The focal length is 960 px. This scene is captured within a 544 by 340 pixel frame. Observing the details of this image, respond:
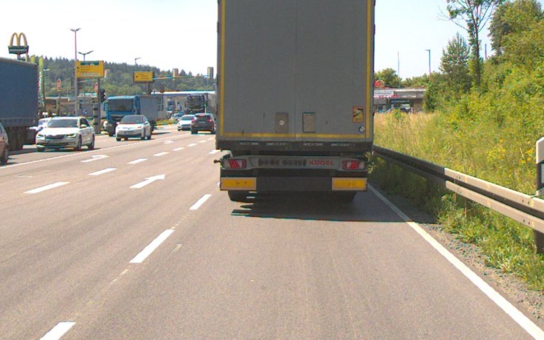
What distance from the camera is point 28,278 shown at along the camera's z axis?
30.7 feet

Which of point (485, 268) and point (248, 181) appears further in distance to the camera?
point (248, 181)

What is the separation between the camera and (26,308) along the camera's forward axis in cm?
800

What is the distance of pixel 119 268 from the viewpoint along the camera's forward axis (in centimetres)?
1003

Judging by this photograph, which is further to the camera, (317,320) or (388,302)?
(388,302)

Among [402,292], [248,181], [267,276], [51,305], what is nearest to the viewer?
[51,305]

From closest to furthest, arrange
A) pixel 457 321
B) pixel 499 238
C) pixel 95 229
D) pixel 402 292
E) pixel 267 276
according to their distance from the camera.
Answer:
pixel 457 321 → pixel 402 292 → pixel 267 276 → pixel 499 238 → pixel 95 229

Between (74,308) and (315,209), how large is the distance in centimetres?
877

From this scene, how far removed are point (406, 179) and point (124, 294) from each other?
41.4 feet

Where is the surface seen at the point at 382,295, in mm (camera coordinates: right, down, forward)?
(977, 1051, 8498)

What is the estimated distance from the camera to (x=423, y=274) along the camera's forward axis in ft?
31.6

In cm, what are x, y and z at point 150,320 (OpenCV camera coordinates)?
(-92, 109, 748)

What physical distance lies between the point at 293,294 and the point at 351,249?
3111 millimetres

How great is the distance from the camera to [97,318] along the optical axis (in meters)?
7.61

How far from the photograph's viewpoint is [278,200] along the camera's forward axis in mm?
18361

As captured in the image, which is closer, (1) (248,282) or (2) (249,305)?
(2) (249,305)

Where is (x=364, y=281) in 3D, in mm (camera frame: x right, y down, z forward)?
(884, 1011, 9237)

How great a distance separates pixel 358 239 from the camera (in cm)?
1245

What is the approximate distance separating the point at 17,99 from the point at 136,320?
131ft

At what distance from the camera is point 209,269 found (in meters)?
10.0

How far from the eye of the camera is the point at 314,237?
1268 centimetres

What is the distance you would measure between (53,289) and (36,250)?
267cm

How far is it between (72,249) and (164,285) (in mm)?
2683
